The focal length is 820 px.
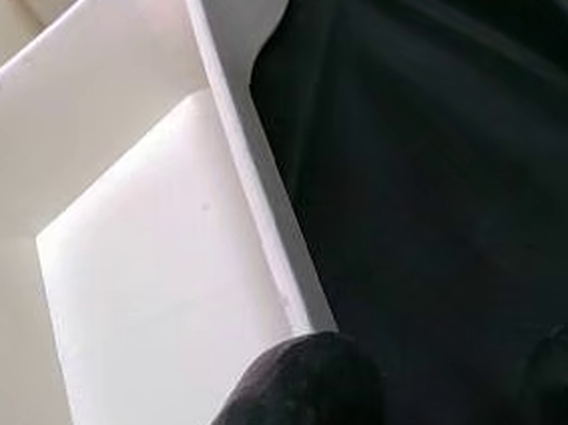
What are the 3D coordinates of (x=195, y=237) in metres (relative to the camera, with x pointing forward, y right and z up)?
(0.168, -0.018, -0.006)

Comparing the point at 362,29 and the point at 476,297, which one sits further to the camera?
the point at 362,29

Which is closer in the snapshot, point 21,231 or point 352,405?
point 352,405

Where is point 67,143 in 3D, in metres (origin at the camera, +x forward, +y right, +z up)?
(0.180, -0.046, 0.014)

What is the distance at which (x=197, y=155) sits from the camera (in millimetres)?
178

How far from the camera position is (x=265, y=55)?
0.19 meters

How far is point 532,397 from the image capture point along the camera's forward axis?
9.4cm

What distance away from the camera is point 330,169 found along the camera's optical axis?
17.3 centimetres

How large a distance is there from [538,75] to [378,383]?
10.0 cm

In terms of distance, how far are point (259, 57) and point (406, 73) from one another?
0.03 meters

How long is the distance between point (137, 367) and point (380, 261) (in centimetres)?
5.2

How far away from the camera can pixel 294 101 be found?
0.18 m

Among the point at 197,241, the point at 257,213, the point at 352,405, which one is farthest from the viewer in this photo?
the point at 197,241

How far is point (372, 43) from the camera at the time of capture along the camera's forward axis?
189mm

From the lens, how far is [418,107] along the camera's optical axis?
0.577 feet

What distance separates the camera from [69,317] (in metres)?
0.17

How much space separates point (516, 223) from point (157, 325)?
7.4cm

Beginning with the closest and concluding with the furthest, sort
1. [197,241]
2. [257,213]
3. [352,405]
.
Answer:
[352,405] → [257,213] → [197,241]

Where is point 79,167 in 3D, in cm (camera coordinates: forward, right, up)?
(18.3, -4.4, 0.9)

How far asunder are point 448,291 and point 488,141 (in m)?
0.04

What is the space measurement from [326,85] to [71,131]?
5.6 cm

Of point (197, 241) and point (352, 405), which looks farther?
point (197, 241)

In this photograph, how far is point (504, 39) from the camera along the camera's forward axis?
177 millimetres
